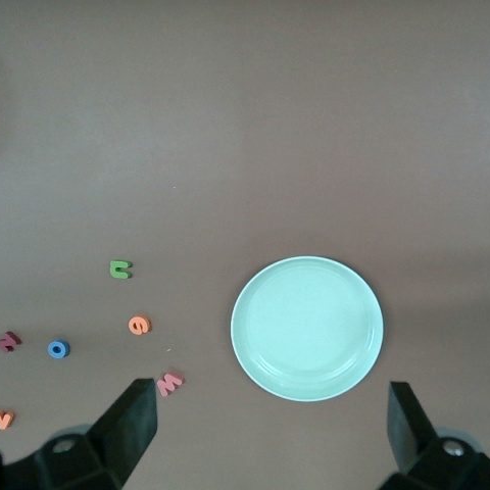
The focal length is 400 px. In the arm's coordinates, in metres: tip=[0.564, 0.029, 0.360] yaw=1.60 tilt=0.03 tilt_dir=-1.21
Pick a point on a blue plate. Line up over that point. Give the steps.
Blue plate: pixel (306, 321)
Where the gripper would land: (297, 259)
Offset right in the picture ≈ 0.010 m
Offset up in the picture ≈ -0.087 m
Picture right, in the arm's axes = (cos(yaw), sin(yaw)) = (cos(1.60), sin(1.60)) = (-0.029, 1.000)
Picture up, in the arm's axes = (-sin(yaw), cos(yaw)) = (-1.000, -0.029)
Move = offset right × picture right + offset up × picture up = 0.010 × (-0.029, 1.000) + (-0.087) × (-1.000, -0.029) = (0.087, 0.013) m
New position = tip + move = (0.564, 0.029) + (0.087, 0.013) = (0.651, 0.042) m
Length of the move = √(0.087² + 0.013²) = 0.088 m
Lined up already (within 0.02 m)? 0.088 ≥ 0.02, so no
